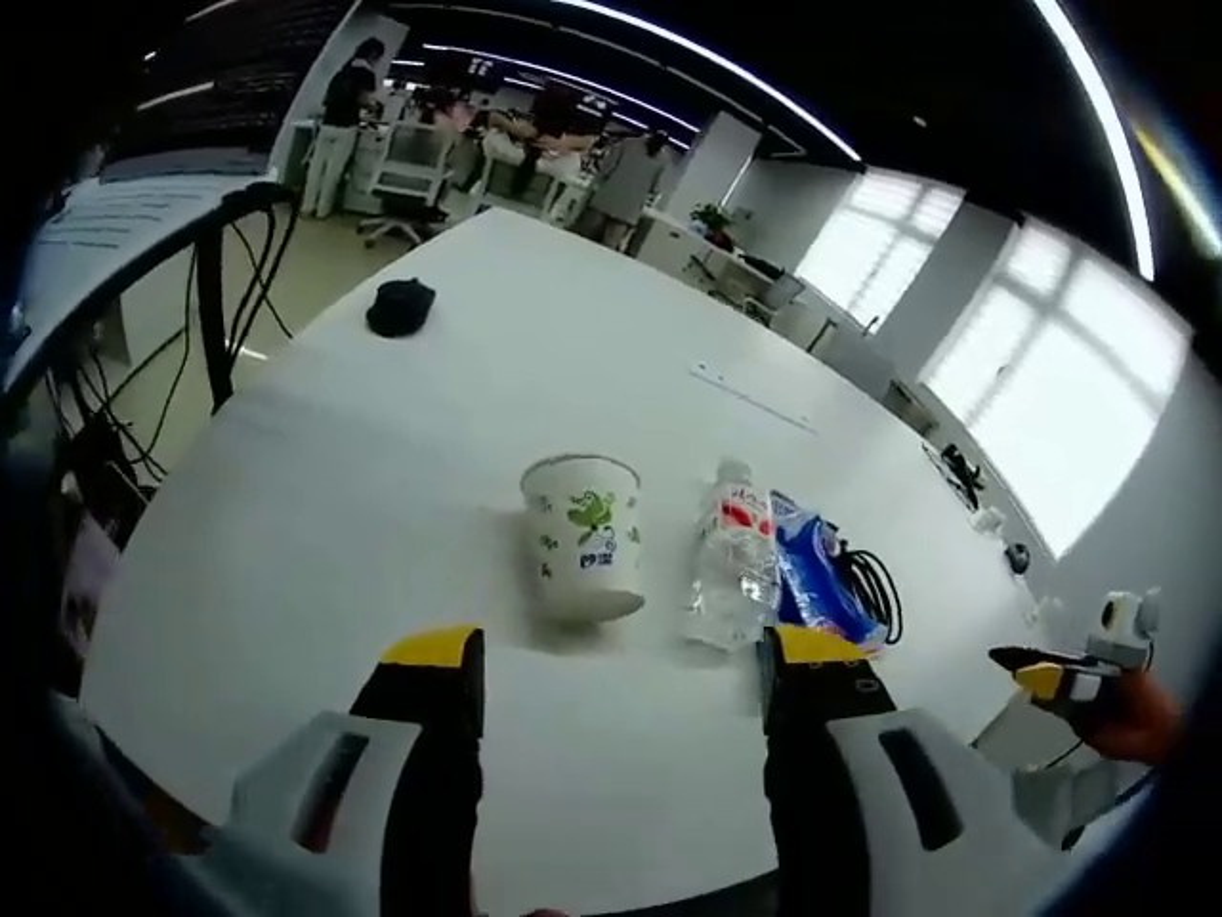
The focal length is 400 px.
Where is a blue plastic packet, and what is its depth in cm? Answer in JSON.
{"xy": [816, 600], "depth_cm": 28.6}
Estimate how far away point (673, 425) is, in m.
0.436
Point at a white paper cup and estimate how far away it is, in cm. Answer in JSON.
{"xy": [583, 514], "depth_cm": 20.7}
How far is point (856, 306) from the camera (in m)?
3.252
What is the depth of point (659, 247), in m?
2.942
